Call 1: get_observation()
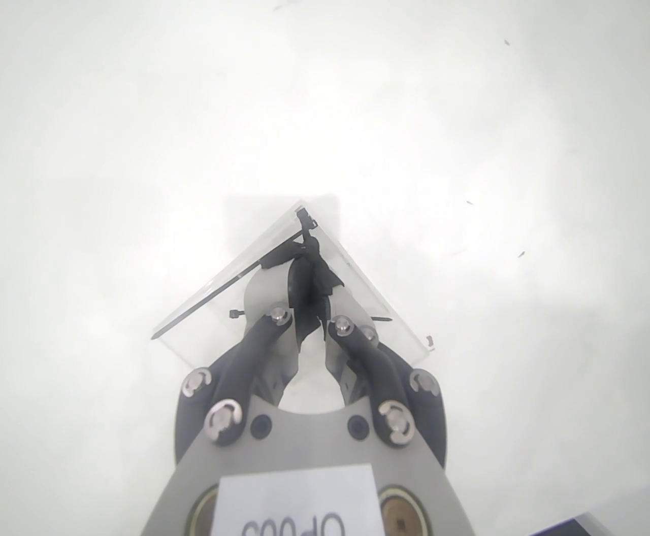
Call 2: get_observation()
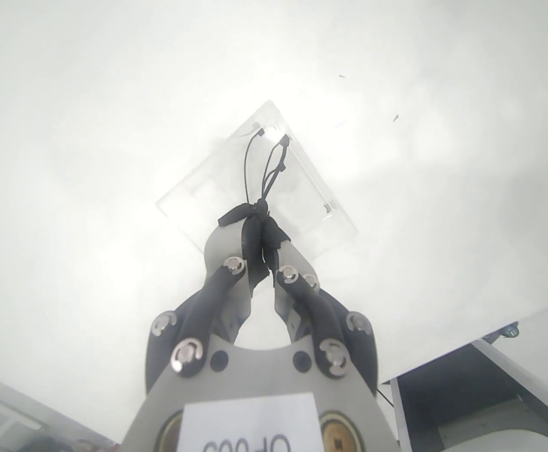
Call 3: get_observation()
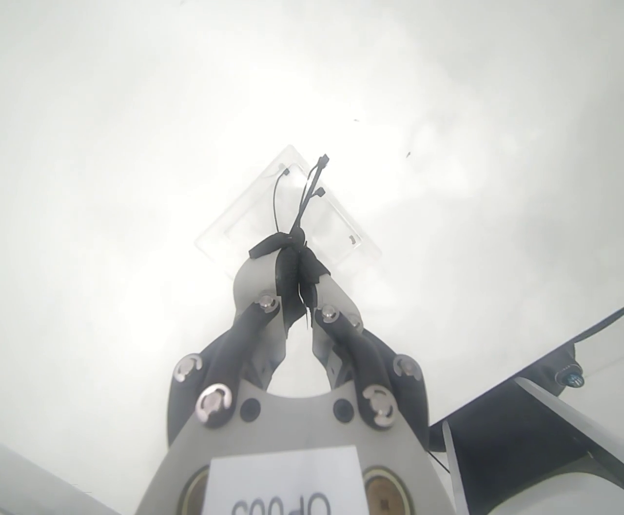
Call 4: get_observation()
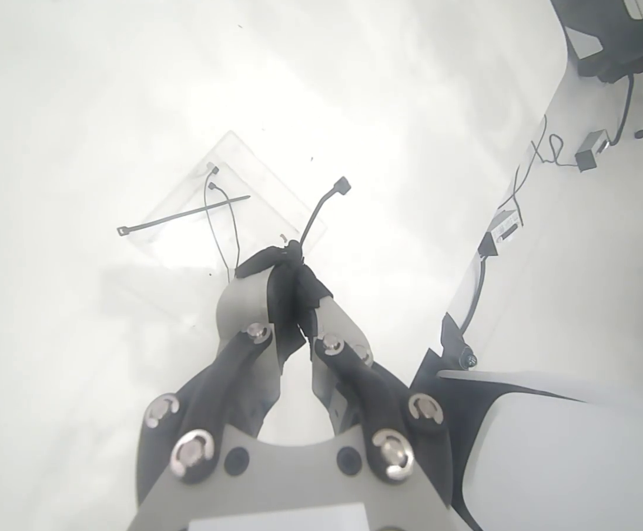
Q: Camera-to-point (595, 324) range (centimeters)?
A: 197.0
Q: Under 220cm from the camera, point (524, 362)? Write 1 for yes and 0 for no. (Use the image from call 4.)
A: 1
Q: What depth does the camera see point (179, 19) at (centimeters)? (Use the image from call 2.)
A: 12.1
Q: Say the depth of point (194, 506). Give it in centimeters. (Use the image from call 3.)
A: 4.4
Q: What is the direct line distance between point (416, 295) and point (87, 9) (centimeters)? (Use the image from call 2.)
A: 33.9
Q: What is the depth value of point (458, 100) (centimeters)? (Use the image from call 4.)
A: 33.0
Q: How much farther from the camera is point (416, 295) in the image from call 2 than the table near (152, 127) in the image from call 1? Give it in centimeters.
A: 6.4
